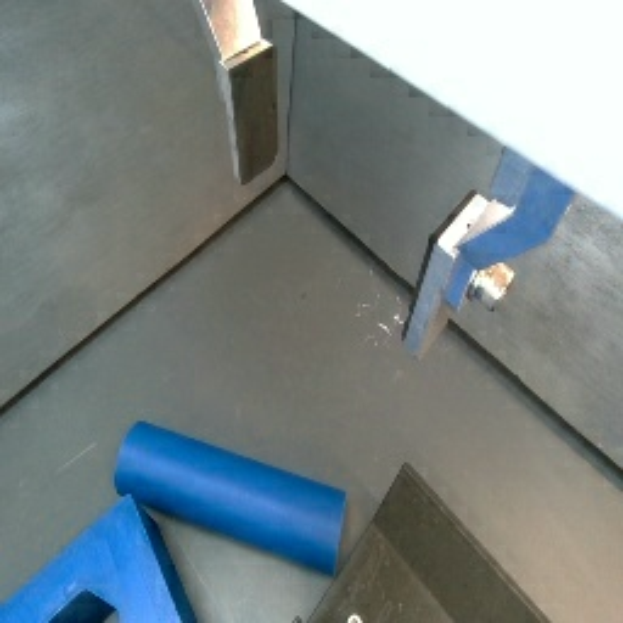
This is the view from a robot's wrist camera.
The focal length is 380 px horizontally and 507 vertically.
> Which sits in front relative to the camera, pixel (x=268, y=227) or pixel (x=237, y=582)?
Pixel (x=237, y=582)
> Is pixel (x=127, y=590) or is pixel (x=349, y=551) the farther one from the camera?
Pixel (x=349, y=551)
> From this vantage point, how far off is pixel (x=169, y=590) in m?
~0.207 m
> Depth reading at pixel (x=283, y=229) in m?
~0.397 m
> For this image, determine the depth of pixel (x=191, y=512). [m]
~0.243 m
